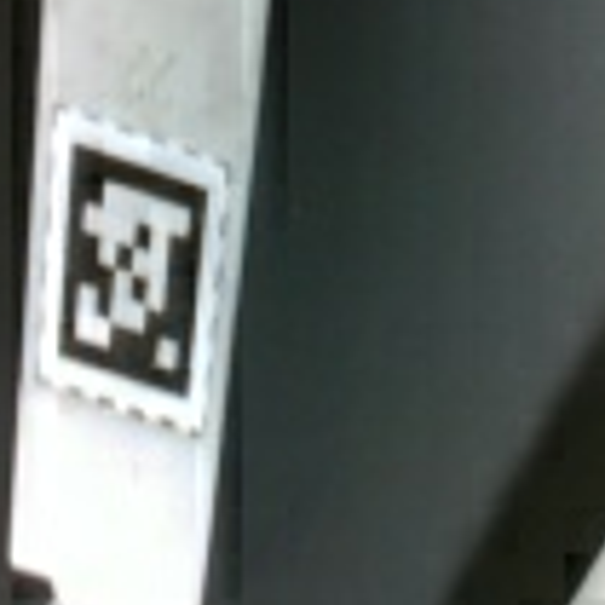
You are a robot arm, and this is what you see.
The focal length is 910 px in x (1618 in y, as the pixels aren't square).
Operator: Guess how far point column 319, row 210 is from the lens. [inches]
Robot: Approximately 6.4 inches.
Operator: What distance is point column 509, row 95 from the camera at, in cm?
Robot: Approximately 15.6 centimetres.
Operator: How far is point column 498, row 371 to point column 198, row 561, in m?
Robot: Approximately 0.061 metres.
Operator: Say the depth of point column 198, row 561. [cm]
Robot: Approximately 14.2 centimetres.
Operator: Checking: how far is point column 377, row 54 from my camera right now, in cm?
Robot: Approximately 15.5 centimetres.
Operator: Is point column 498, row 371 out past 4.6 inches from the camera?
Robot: Yes.
